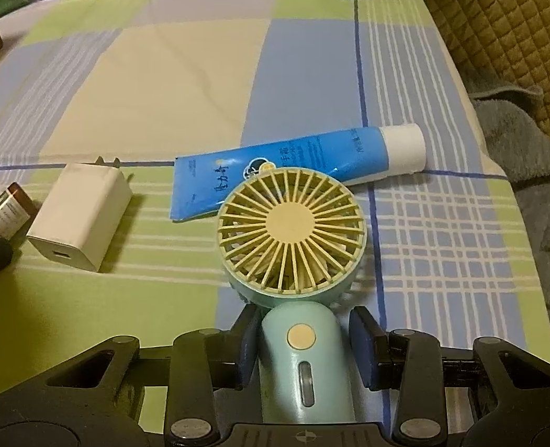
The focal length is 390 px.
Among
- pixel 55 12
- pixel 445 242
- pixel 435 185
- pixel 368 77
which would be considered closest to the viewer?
pixel 445 242

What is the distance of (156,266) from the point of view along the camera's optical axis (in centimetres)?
19.0

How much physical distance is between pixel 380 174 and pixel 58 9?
44.3cm

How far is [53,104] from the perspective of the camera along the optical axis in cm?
27.0

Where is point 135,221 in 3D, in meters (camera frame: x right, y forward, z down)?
(-0.077, 0.206, -0.001)

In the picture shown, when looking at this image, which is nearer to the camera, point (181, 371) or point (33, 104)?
point (181, 371)

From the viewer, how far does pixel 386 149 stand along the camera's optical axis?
0.638ft

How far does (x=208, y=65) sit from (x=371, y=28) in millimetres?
145

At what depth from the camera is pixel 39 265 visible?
0.193 m

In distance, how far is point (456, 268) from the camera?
181 mm

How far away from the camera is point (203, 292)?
18.2 cm

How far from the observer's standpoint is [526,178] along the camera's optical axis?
18.57 inches

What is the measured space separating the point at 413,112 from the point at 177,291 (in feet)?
0.609

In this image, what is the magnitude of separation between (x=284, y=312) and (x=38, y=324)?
5.41 inches

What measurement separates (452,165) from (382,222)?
0.213 feet

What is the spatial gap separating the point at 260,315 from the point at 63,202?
125mm

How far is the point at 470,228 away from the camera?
0.193m

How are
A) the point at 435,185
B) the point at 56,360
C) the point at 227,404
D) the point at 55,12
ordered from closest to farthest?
the point at 227,404, the point at 56,360, the point at 435,185, the point at 55,12

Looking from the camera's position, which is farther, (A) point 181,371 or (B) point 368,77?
(B) point 368,77

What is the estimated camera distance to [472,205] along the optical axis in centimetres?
20.1

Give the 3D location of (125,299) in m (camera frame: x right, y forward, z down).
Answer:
(-0.074, 0.181, 0.037)

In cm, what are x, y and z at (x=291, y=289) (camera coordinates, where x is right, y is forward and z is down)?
(0.6, 13.4, 2.3)

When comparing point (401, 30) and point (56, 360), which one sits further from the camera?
point (401, 30)
